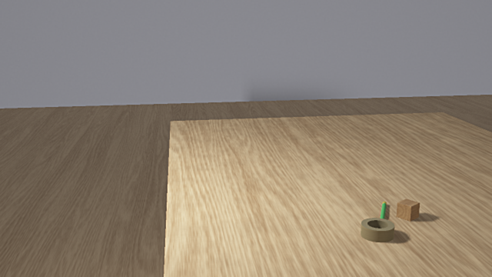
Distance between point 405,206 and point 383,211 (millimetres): 40 millimeters
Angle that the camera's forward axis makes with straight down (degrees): 76 deg
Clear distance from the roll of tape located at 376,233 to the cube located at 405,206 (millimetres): 61 millimeters
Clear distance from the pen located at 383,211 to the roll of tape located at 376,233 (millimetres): 11 millimeters
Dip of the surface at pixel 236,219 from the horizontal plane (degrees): 0 deg
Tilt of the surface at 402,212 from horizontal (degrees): 90 deg
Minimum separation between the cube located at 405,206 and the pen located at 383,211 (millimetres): 18 millimeters
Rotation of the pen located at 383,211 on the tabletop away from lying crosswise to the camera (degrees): 73 deg
